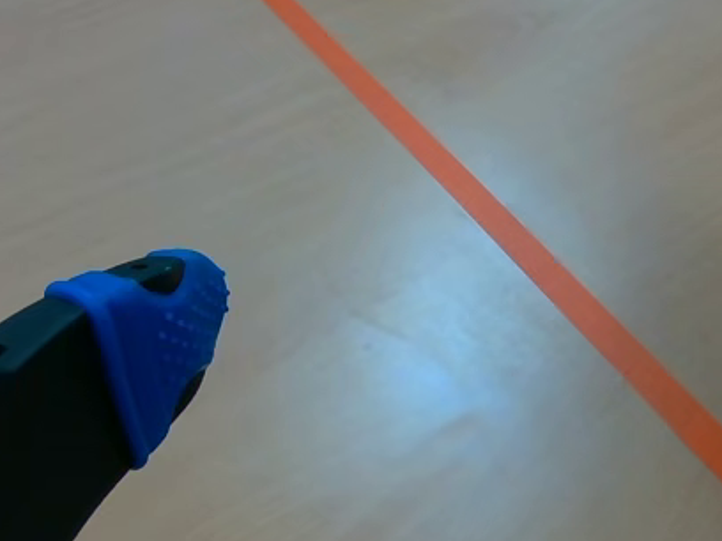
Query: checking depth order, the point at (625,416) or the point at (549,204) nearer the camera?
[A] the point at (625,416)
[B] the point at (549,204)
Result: A
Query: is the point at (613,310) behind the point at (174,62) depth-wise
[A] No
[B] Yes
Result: A
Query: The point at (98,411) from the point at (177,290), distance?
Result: 1.9 centimetres.
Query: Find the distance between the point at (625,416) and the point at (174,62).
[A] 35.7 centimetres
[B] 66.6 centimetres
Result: A
